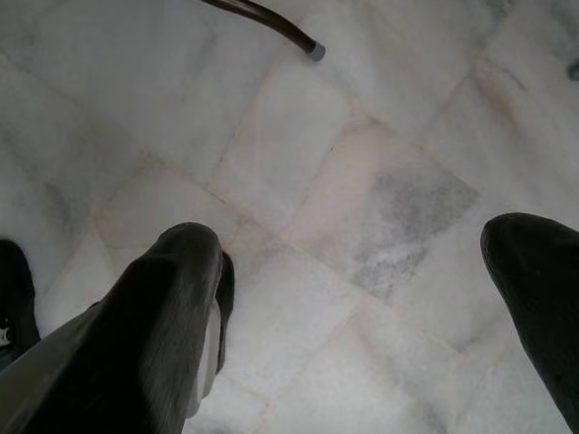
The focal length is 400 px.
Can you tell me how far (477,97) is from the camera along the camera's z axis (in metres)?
0.675

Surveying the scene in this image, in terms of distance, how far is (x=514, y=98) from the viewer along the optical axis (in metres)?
0.682

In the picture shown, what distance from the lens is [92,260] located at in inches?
24.26

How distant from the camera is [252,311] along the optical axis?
2.089ft

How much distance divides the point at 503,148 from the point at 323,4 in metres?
0.390

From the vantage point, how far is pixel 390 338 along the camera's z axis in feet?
2.148

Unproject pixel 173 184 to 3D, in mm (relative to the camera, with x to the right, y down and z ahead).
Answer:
(-181, -50, 628)

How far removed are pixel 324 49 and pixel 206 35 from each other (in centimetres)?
18.9

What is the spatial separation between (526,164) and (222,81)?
1.748ft

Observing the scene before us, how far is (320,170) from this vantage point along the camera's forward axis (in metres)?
0.649

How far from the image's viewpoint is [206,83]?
0.633 meters

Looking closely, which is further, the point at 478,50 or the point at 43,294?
the point at 478,50

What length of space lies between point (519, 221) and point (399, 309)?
60.0 cm

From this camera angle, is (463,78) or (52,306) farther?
(463,78)

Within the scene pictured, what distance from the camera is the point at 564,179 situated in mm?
689

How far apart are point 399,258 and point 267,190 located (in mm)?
245

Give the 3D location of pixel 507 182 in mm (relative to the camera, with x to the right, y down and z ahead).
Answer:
(374, -59, 678)

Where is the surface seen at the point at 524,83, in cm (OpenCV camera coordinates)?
(40.9, -23.3, 68.4)

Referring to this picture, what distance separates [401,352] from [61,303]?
540mm

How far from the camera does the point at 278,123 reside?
2.109 feet
